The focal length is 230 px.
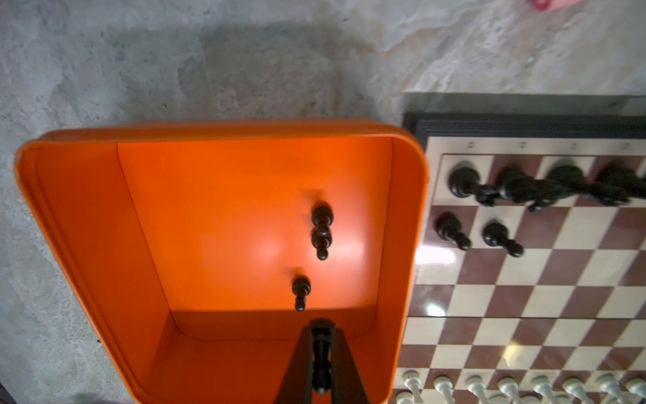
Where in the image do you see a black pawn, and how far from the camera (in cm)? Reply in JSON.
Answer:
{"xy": [321, 353], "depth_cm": 8.4}

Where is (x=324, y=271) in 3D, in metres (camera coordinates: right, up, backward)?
(0.004, -0.048, -0.183)

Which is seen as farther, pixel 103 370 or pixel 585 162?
pixel 103 370

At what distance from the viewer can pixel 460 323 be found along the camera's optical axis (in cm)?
18.9

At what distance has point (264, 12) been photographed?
0.124 meters

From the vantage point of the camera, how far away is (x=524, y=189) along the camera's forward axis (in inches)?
5.07

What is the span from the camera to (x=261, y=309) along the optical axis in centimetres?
19.9

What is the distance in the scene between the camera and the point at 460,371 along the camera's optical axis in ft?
0.699

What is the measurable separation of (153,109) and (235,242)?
0.316 ft

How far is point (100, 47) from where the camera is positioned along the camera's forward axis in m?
0.130

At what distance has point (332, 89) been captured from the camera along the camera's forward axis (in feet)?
0.453

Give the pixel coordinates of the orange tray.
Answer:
(244, 130)

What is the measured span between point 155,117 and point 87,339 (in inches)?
8.75

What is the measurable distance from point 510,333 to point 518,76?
0.188 metres

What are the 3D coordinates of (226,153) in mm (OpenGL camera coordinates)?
(-60, 33, -149)

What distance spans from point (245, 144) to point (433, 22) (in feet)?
0.417

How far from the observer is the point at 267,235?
6.74 inches

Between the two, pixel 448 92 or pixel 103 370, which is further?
pixel 103 370

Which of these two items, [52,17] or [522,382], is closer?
[52,17]
